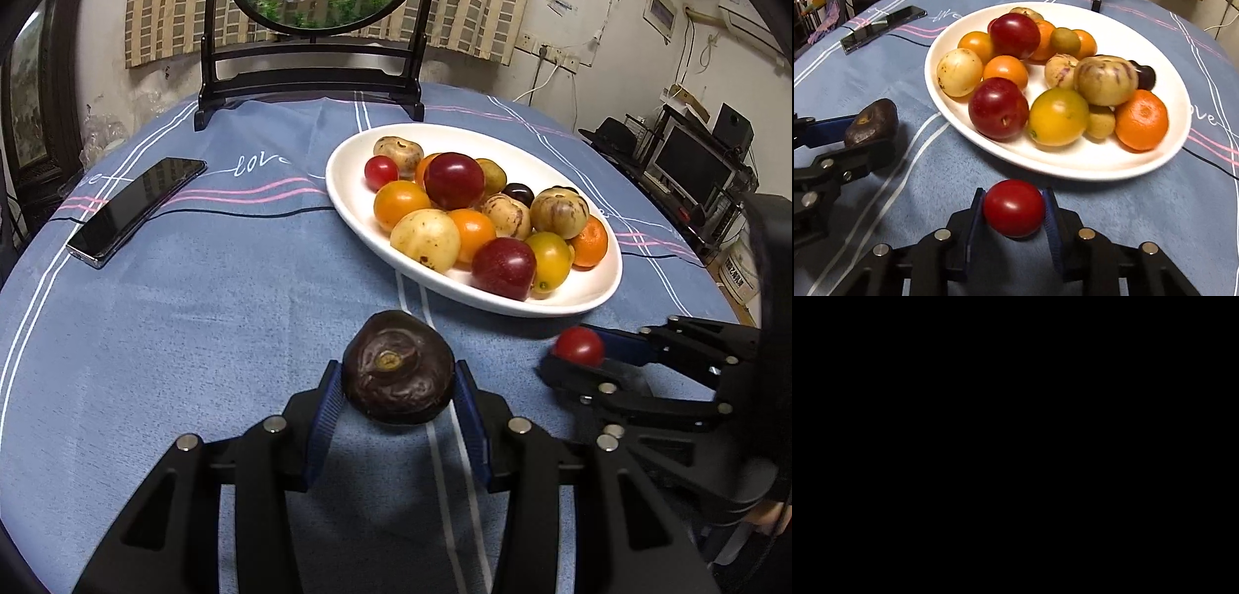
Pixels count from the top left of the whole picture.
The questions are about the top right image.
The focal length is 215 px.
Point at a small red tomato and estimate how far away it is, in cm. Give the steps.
Position in the image: (1013, 207)
Edge pixels: (984, 197), (1043, 219)
Span in the image = sqrt((1043 - 984)^2 + (219 - 197)^2) = 63 px
Actual span ≈ 3.2 cm
Depth = focal length * actual span / span in the image = 215 * 3.2 / 63 = 10.9 cm
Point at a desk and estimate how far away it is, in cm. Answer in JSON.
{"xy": [1175, 243], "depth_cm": 10.7}
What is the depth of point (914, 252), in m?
0.064
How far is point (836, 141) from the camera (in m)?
0.118
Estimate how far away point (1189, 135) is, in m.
0.166
